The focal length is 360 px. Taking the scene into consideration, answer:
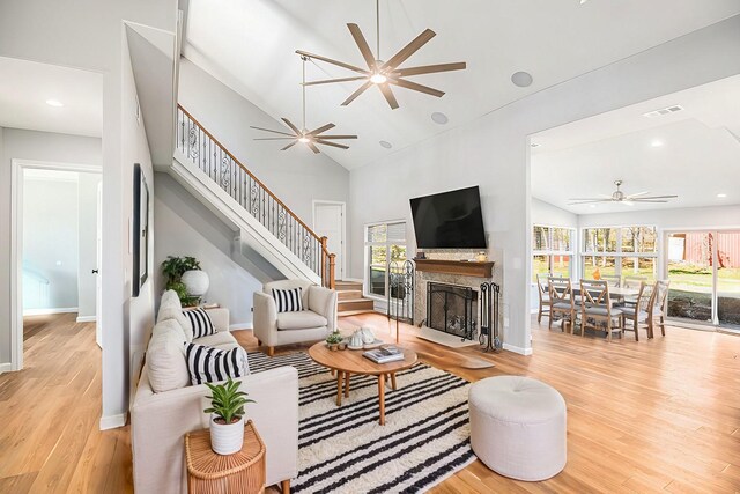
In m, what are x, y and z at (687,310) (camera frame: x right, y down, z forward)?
(7.02, 1.41, 7.98)

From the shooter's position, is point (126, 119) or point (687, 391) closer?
point (126, 119)

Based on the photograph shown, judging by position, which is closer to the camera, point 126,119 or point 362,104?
point 126,119

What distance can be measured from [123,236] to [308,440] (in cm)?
213

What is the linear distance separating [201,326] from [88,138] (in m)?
2.64

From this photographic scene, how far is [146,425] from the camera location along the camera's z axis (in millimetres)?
1751

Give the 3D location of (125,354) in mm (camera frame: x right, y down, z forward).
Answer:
(-1953, 859, 2881)

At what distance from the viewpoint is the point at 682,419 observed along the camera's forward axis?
3074 millimetres

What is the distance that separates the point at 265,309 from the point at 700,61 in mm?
5340

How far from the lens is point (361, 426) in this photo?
2.88 metres

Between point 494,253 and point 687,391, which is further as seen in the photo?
point 494,253

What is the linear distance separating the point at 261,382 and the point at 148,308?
3465 mm

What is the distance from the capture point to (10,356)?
392cm

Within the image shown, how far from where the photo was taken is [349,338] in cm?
371

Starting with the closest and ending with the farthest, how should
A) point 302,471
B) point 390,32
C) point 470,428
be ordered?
point 302,471, point 470,428, point 390,32

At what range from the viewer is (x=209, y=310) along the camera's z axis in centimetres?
474

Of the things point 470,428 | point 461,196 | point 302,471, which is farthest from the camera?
point 461,196

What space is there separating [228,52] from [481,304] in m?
6.15

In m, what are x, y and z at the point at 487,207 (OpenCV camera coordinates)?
(1.76, -0.59, 5.41)

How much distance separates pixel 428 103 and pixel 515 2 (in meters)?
2.07

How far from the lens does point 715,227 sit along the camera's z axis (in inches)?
288

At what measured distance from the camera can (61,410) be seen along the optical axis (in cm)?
309

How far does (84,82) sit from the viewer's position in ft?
9.46
